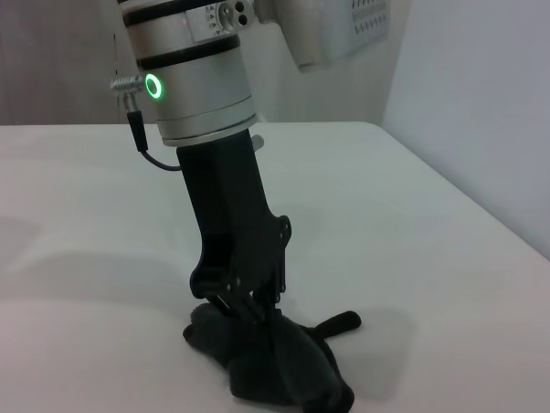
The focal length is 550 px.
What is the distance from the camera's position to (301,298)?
1.497 ft

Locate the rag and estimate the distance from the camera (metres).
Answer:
(282, 366), 0.337 metres

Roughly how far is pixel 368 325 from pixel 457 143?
0.34m

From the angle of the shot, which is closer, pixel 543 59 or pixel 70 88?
pixel 543 59

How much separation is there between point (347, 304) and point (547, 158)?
0.27m

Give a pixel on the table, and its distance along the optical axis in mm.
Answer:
(86, 261), 464 mm

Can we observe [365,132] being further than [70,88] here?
No

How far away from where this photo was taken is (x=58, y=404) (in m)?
0.34

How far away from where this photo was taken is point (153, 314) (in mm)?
418

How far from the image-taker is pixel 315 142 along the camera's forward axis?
748 millimetres

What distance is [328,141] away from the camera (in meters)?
0.76

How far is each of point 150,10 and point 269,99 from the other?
98.8 centimetres

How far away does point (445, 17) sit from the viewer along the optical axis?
69.6 centimetres

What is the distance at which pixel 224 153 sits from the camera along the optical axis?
0.31 meters

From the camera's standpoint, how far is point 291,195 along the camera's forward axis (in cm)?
60.7

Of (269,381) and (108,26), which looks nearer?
(269,381)

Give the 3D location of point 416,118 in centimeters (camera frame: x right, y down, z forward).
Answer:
(19.5, -12.2, 76.7)

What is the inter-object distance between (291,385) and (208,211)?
116 millimetres

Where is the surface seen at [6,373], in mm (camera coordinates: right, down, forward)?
(-171, 106, 356)
